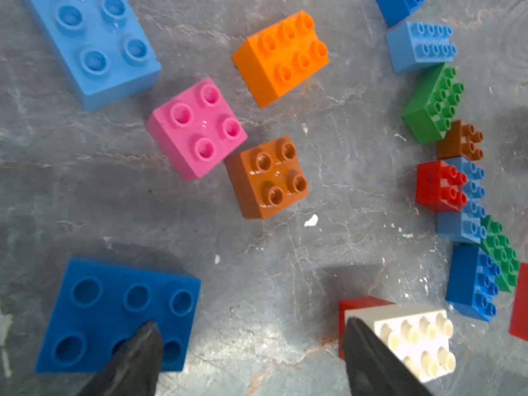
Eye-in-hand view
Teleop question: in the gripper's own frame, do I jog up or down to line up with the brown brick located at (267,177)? Up.
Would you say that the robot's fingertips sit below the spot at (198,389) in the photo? No.
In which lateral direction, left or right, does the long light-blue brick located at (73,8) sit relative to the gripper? Left.
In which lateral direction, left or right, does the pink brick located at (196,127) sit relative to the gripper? Left.
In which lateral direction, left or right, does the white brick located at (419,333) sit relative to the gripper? Right.
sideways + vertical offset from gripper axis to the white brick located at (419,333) Right 87 mm, down 45 mm.
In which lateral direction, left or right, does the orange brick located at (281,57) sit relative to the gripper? Right.
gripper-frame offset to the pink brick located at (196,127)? Left 23 mm, up 50 mm, forward 52 mm.
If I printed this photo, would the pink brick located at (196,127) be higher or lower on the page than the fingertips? Higher.
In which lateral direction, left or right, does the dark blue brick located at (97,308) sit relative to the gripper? Left.
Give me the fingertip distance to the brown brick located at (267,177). Roughly 62 mm.
